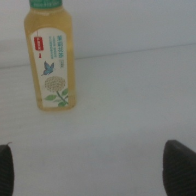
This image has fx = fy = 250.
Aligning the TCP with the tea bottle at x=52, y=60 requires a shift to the left.
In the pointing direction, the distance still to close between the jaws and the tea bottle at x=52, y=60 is 0.21 m.
